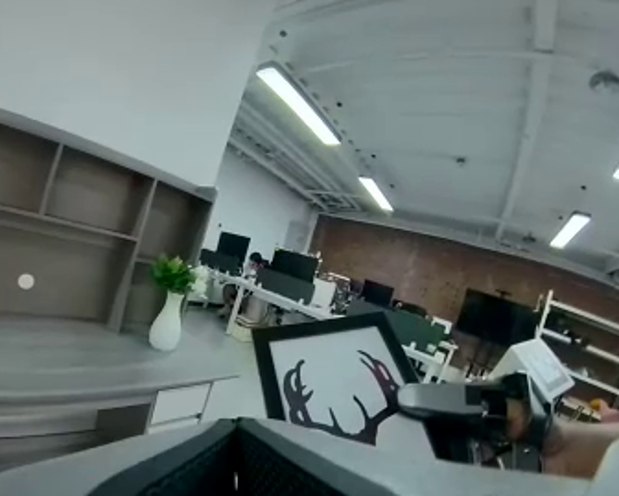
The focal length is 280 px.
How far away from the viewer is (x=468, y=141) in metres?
2.827

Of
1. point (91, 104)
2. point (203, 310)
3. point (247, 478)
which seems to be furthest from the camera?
point (203, 310)

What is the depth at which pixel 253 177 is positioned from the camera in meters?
4.451

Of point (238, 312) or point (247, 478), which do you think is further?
point (238, 312)

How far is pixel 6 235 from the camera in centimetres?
51.3

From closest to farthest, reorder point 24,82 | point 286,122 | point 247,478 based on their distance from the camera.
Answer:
point 247,478, point 24,82, point 286,122

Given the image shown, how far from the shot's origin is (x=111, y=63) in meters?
0.705

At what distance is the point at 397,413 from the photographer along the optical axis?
0.735 ft

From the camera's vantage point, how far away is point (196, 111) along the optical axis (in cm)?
102.1

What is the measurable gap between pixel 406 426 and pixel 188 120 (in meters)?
1.167

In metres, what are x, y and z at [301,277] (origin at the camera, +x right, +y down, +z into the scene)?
(-0.085, 0.317, 3.020)

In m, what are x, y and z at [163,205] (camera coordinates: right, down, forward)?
(-0.548, -0.175, 0.962)

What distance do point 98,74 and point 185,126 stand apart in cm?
37.4

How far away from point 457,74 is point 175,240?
7.950 ft

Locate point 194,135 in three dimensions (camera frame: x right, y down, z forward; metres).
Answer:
(-0.444, -0.468, 1.032)

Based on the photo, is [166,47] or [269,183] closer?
[166,47]

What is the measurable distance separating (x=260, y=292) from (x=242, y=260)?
0.648 m

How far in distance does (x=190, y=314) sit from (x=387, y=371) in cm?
371.9

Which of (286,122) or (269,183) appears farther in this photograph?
(269,183)

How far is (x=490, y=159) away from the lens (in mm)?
2976

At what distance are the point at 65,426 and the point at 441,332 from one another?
2654 mm

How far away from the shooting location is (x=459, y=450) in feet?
0.675

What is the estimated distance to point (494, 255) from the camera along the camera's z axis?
4696 millimetres
